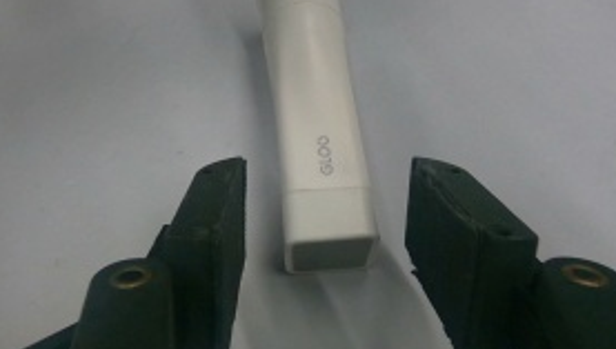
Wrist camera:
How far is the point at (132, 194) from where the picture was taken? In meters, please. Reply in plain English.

The camera is separated from the point at (132, 194) by 0.13 metres.

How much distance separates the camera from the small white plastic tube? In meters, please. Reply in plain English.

The distance between the lens and the small white plastic tube is 0.11 metres.

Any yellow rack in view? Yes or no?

no

